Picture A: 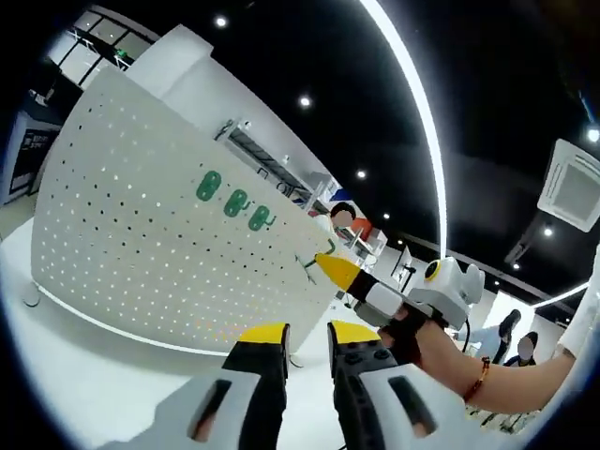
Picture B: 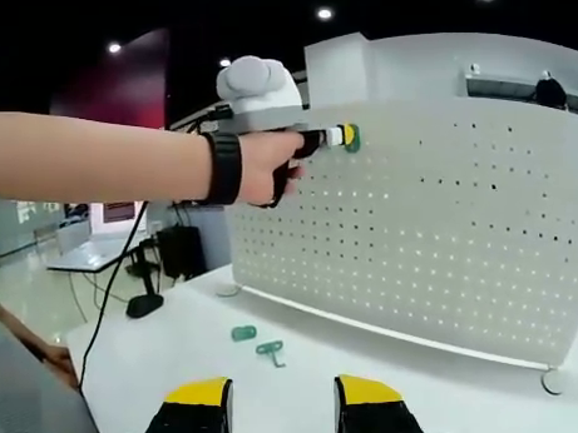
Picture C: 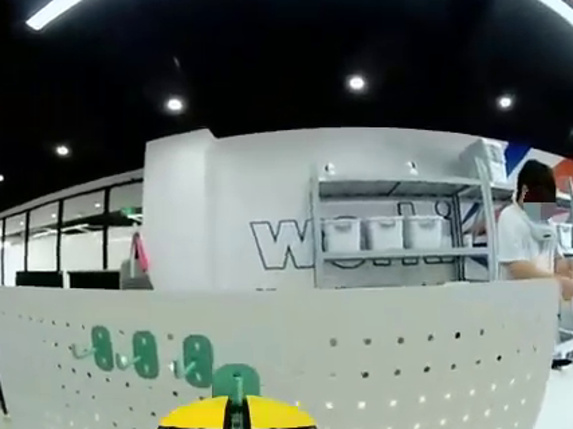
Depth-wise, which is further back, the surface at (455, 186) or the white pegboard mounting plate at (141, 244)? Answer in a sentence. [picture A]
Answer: The surface at (455, 186) is the more distant one.
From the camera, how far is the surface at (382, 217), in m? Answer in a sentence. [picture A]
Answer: The camera is 5.1 m from the surface at (382, 217).
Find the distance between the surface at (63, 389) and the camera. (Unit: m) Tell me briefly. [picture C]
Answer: Maybe 0.2 m.
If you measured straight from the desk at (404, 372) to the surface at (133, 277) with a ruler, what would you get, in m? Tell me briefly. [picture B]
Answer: About 3.2 m.
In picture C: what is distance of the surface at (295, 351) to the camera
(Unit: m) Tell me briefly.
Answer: About 0.2 m.
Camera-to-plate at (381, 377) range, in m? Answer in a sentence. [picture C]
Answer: I'd say 0.2 m.
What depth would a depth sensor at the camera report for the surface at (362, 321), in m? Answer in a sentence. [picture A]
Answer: That's 1.6 m.
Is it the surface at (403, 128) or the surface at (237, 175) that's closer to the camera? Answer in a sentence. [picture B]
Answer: The surface at (237, 175) is the nearer one.
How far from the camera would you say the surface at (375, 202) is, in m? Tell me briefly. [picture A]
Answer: Roughly 4.5 m.
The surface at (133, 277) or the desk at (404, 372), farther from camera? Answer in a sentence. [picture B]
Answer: That's the surface at (133, 277).
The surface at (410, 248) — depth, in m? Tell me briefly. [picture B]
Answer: 0.4 m, roughly.
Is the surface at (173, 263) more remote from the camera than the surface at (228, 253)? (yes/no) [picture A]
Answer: no
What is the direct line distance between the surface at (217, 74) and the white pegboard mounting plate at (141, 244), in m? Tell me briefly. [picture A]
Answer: roughly 2.9 m
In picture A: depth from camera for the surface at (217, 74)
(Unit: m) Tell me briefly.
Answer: 1.9 m, roughly.
